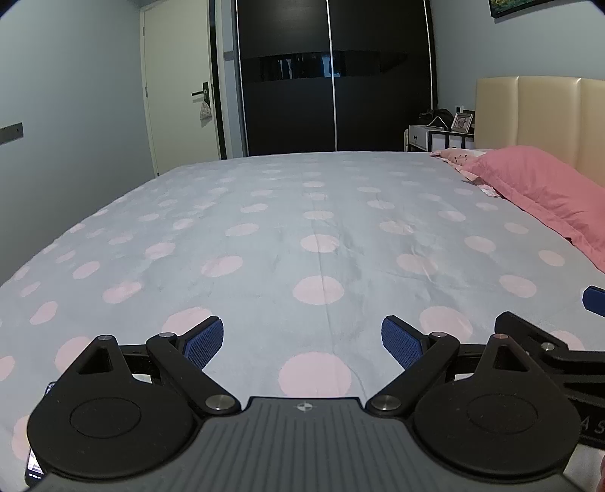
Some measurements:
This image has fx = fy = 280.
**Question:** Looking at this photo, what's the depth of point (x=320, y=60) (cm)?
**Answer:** Estimated at 201.8 cm.

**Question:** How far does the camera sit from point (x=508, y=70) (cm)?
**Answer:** The camera is 106.6 cm from point (x=508, y=70).

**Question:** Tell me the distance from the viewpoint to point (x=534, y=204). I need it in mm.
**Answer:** It's roughly 669 mm from the lens.

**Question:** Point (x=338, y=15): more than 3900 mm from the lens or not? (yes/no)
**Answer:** no

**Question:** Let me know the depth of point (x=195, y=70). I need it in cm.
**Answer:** Roughly 190.9 cm from the viewpoint.

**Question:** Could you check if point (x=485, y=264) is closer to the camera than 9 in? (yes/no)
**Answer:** no

